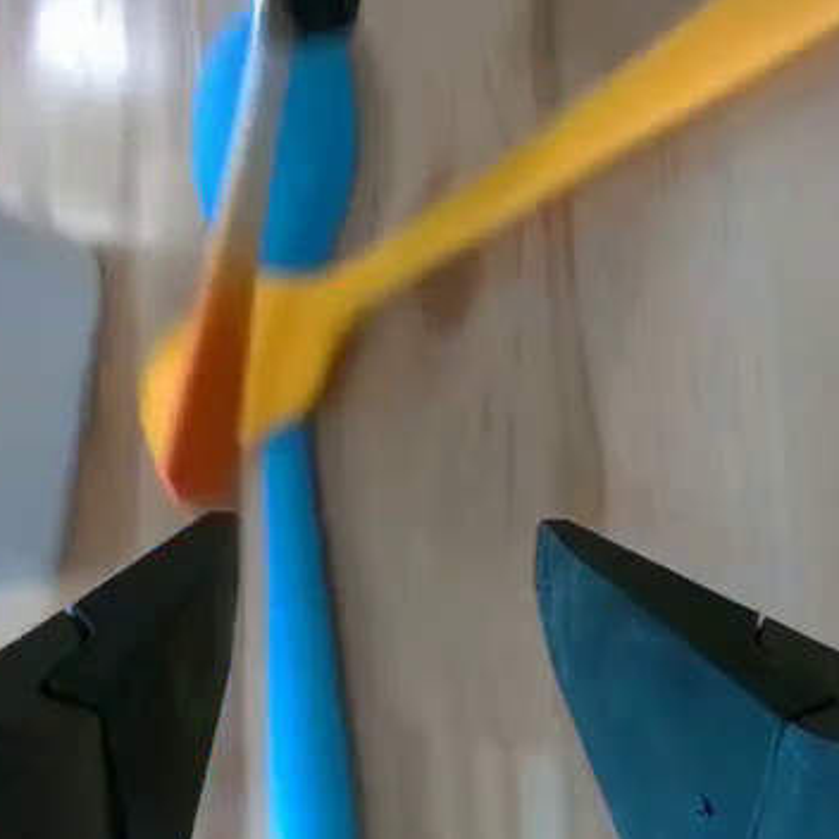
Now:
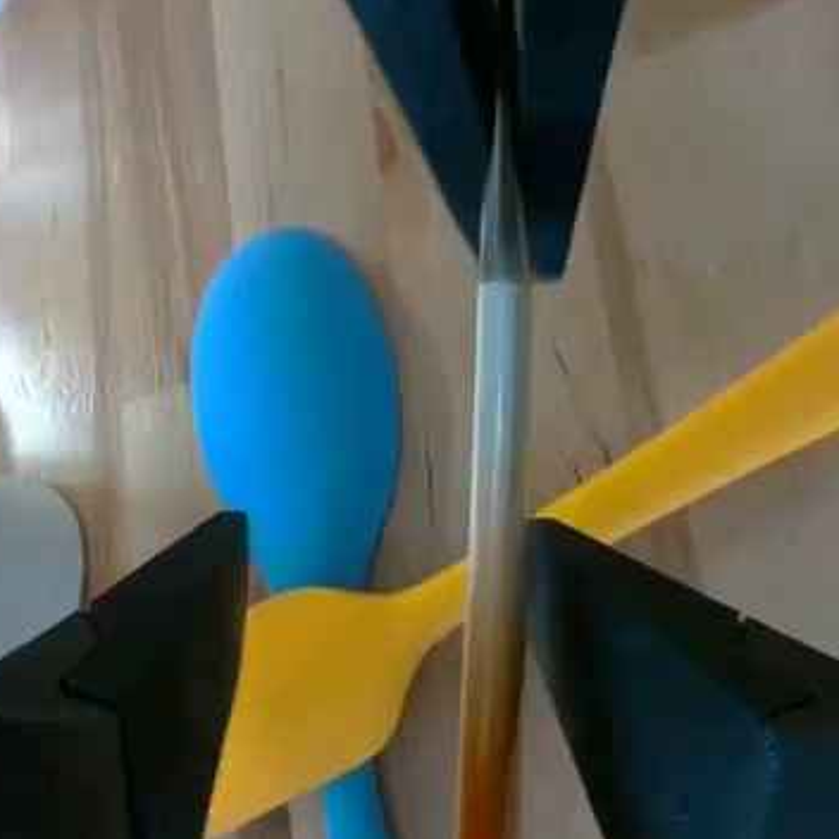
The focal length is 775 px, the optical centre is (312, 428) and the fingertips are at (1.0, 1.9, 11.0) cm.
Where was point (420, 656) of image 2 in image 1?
[350, 320]
